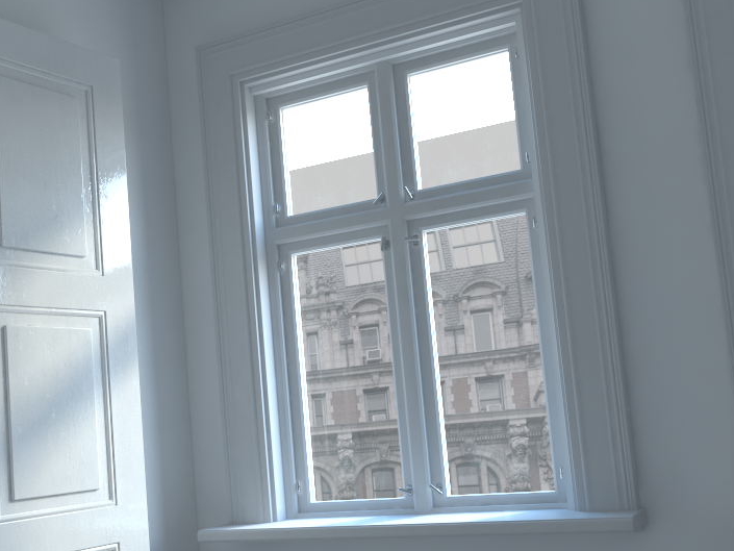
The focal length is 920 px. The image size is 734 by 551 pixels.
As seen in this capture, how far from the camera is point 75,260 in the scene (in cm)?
284

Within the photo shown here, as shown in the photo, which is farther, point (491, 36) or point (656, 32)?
point (491, 36)

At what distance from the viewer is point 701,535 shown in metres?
2.65

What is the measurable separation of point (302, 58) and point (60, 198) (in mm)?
1020

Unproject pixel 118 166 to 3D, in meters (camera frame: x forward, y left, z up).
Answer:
(3.04, 0.82, 0.36)

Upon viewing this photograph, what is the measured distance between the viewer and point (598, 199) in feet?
9.25

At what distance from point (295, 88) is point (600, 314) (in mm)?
1417

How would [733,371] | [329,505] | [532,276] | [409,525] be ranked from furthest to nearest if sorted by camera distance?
[329,505] > [532,276] > [409,525] > [733,371]

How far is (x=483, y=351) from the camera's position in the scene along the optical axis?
3.07 metres

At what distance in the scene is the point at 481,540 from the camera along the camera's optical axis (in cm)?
292

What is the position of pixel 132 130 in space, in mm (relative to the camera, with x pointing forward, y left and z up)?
(3404, 860, 530)

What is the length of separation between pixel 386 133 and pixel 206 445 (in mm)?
1317

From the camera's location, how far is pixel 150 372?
328cm

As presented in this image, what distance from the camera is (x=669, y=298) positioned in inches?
109

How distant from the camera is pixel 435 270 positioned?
3177mm

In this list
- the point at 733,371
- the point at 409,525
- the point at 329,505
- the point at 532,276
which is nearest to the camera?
the point at 733,371

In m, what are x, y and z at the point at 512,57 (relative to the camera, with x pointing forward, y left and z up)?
(3.12, -0.48, 0.72)

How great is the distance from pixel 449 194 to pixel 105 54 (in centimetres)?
133

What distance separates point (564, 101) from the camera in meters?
2.90

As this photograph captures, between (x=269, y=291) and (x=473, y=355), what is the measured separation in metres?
0.80

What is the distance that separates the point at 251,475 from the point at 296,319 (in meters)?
0.58

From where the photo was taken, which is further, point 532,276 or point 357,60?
point 357,60

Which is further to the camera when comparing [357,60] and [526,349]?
[357,60]
